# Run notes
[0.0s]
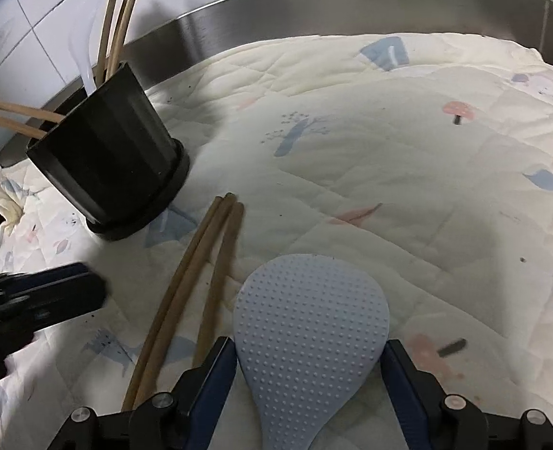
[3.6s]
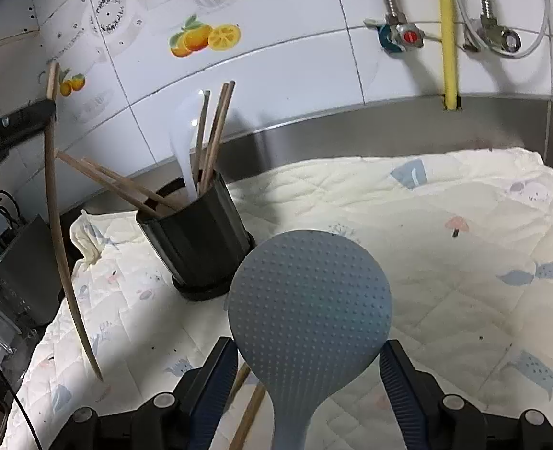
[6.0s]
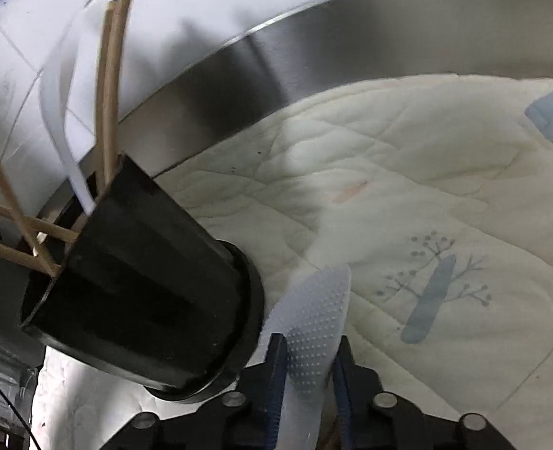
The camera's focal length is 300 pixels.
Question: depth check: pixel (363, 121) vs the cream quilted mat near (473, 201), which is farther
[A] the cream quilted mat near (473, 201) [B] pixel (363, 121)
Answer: [B]

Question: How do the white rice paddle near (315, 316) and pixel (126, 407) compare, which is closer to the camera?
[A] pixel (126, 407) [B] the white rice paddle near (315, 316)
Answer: [B]

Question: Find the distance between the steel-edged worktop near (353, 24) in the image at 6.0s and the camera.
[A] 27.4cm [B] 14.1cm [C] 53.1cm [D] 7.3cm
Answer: [B]

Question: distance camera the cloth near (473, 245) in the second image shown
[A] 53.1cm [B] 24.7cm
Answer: [B]

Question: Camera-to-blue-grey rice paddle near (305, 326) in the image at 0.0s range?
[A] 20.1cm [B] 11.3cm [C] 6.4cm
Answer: [B]

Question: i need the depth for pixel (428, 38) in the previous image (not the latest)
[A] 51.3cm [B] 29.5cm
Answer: [B]

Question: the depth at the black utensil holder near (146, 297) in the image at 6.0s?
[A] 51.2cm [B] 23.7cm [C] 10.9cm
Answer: [C]

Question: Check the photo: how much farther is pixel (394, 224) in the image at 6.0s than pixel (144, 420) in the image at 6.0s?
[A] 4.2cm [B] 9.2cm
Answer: [B]

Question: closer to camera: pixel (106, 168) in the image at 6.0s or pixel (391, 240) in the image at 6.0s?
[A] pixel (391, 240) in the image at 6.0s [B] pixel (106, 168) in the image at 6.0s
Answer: [B]

